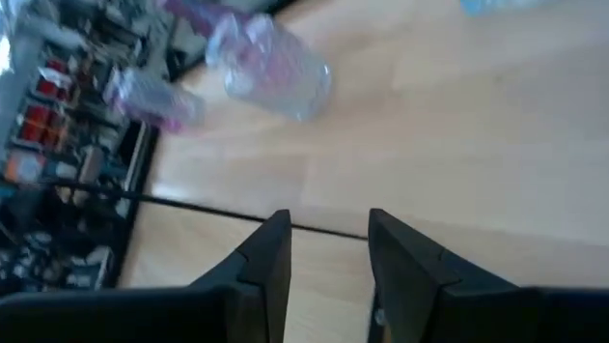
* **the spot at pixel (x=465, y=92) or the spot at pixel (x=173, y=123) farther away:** the spot at pixel (x=173, y=123)
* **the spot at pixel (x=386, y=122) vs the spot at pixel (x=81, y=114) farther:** the spot at pixel (x=81, y=114)
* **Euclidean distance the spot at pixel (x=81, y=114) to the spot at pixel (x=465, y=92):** 262.8 centimeters
